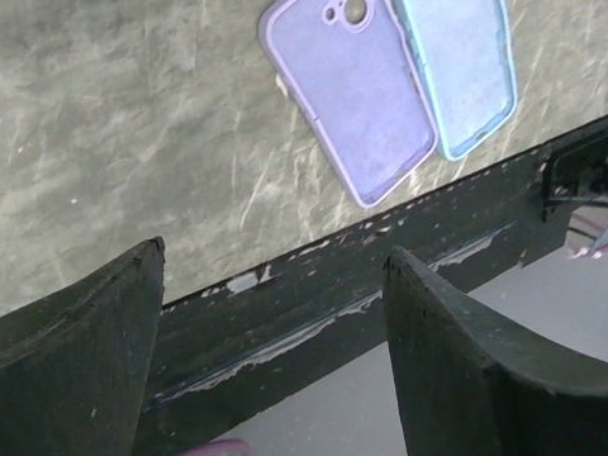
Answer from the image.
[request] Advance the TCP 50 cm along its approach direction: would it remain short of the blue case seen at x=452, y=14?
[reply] No.
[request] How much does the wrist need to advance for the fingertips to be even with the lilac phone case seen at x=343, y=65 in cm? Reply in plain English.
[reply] Something like 17.7 cm.
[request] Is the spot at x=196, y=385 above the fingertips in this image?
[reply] No.
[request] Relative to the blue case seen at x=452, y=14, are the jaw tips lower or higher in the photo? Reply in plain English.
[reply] The jaw tips are lower in the photo.
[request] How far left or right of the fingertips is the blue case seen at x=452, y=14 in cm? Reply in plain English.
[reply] 10.4 cm to the right to line up with the blue case seen at x=452, y=14.
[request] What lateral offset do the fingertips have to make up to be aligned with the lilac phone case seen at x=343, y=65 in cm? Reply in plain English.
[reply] My estimate is 3.2 cm to the right.
